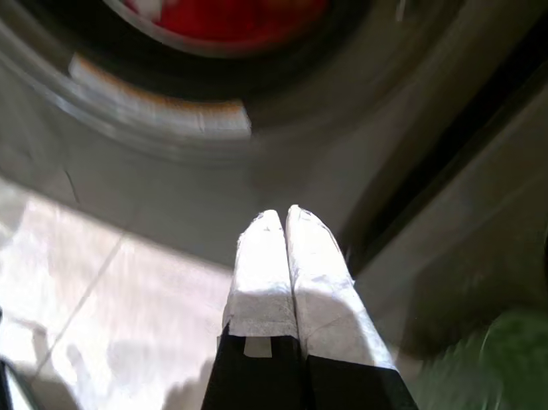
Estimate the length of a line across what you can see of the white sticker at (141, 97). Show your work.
Physical span ≈ 23.5 cm
Endpoints: (72, 77), (250, 129)
Span in the image = √((250 - 72)² + (129 - 77)²) = 185 px
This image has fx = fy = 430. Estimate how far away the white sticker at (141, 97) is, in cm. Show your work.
Depth = focal length × physical span / span in the image = 430 × 23.5 / 185 = 54.6 cm
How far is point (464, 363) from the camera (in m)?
0.518
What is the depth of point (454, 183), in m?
0.465
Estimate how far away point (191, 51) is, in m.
0.576
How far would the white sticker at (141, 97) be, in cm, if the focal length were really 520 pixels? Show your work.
Depth = focal length × physical span / span in the image = 520 × 23.5 / 185 = 66.1 cm
